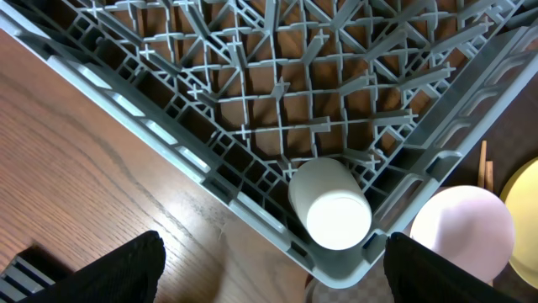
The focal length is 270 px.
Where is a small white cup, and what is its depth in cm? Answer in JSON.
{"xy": [329, 203], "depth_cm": 23.1}
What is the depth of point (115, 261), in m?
0.071
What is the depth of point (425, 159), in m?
0.270
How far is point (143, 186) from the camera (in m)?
0.329
